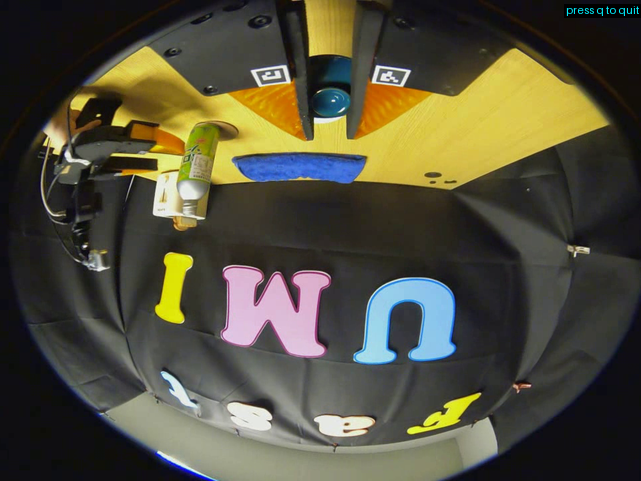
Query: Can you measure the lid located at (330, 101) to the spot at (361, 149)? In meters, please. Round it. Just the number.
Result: 0.38
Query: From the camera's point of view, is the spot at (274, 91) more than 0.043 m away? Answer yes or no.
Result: yes
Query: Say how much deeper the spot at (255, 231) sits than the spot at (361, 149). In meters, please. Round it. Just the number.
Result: 0.22
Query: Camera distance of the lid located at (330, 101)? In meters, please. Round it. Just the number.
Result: 0.11
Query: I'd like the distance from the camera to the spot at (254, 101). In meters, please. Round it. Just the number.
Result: 0.08
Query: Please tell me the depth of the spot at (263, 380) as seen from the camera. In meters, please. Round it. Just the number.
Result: 0.60
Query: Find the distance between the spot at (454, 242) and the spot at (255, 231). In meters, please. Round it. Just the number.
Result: 0.65
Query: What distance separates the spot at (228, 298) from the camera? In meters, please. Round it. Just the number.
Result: 0.65
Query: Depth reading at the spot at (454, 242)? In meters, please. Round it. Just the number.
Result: 0.58
